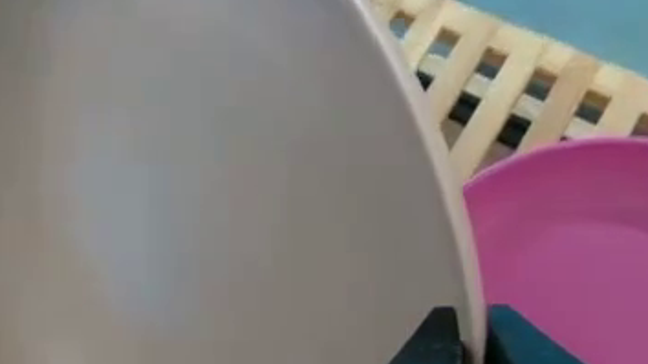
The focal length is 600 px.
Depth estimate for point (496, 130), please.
In this image, the depth of point (496, 130) is roughly 27.6 centimetres.
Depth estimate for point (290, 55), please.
In this image, the depth of point (290, 55) is roughly 12.7 centimetres.
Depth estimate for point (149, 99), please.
In this image, the depth of point (149, 99) is roughly 16.2 centimetres.
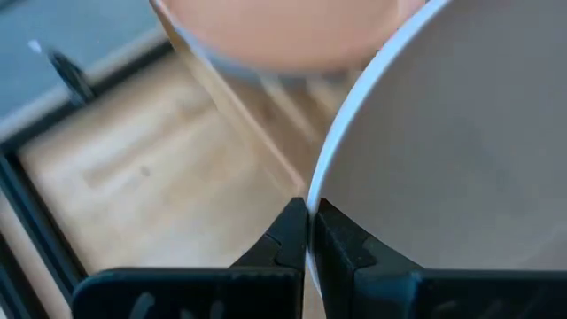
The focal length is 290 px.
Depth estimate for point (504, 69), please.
In this image, the depth of point (504, 69) is roughly 10.9 centimetres.
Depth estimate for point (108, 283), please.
In this image, the depth of point (108, 283) is roughly 3.4 centimetres.
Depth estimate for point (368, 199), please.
In this image, the depth of point (368, 199) is roughly 11.6 centimetres.
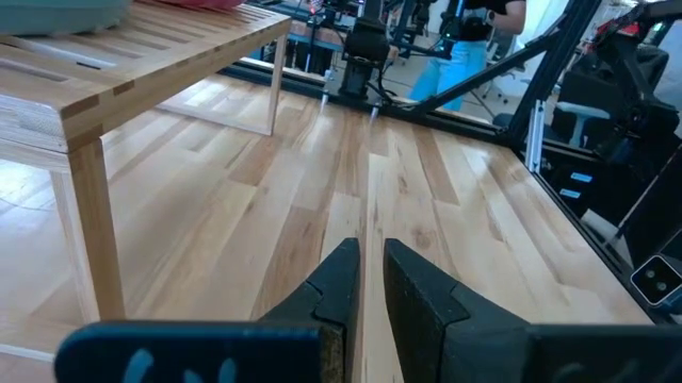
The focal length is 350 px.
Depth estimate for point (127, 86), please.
In this image, the depth of point (127, 86) is roughly 15.3 centimetres.
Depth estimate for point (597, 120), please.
In this image, the depth of point (597, 120) is roughly 177.8 centimetres.
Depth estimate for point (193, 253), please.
In this image, the depth of point (193, 253) is roughly 30.0 centimetres.
